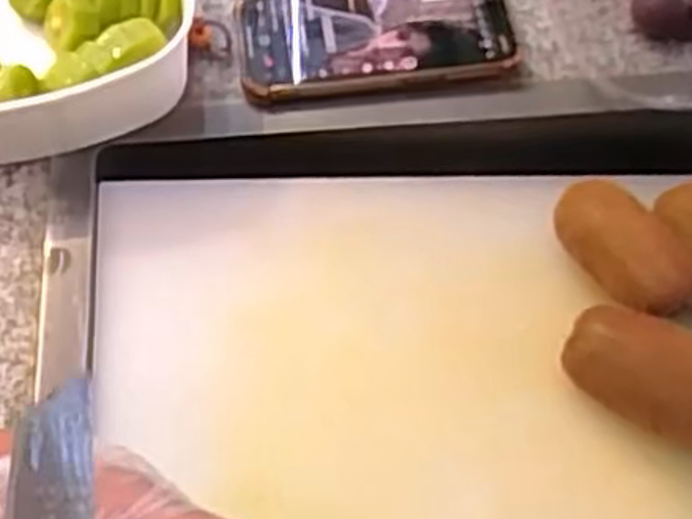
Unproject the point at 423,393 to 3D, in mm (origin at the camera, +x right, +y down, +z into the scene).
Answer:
(38, 66, 511)

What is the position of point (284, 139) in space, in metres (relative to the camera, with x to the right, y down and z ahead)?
(-0.034, -0.066, 0.556)

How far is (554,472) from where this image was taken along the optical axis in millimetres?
488

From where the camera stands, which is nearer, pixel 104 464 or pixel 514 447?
pixel 104 464

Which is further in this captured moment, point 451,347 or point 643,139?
point 643,139

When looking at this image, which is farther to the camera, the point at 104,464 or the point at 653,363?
the point at 653,363

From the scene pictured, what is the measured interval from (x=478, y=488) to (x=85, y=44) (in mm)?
305

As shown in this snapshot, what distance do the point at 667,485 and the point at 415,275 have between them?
15.8 centimetres

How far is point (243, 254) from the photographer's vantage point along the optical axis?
541mm

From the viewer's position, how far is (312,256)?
54.7 centimetres

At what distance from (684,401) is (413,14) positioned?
253 millimetres

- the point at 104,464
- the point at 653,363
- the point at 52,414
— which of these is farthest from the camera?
the point at 653,363

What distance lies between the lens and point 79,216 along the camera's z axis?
0.53m

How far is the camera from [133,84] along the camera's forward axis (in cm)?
51.3

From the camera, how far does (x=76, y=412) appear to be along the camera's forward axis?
22.3cm

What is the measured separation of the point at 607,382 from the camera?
1.603 ft

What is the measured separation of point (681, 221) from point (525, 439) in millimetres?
136

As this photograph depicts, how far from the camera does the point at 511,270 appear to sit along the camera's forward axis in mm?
540

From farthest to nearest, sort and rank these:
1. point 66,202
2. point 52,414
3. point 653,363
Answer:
point 66,202 → point 653,363 → point 52,414

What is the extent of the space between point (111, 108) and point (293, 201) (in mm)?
112

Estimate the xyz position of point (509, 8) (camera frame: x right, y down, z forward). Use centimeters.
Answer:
(9.4, -14.5, 58.9)

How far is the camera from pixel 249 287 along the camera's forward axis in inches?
20.94

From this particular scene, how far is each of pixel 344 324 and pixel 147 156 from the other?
0.14m
